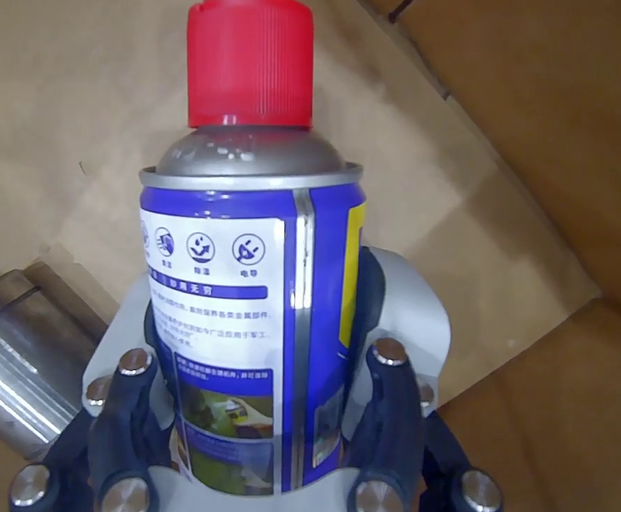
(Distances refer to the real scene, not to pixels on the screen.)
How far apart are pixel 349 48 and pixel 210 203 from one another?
0.271 feet

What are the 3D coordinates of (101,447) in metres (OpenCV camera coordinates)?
(-0.043, 0.039, 0.060)

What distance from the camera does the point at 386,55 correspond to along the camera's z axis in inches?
4.55

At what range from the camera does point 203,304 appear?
0.070m

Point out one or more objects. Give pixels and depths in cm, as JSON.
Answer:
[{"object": "blue metal spray can", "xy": [250, 247], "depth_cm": 6.6}, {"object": "red cap", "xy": [250, 62], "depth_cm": 6.8}]

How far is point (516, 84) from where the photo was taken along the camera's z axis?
0.337 feet

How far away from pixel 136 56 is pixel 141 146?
0.029 meters

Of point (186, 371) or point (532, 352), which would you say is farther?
point (532, 352)

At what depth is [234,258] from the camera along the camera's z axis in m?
0.066

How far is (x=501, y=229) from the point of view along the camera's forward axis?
14.0cm

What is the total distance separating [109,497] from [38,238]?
116 millimetres

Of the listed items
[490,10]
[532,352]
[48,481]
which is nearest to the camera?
[48,481]

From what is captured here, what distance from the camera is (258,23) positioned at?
0.066 m

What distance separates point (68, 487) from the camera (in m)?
0.059

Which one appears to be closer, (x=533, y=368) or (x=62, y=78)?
(x=62, y=78)

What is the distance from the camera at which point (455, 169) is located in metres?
0.131

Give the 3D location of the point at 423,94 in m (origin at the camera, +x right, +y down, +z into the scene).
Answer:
(0.038, -0.055, 0.121)

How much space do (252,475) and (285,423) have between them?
18mm
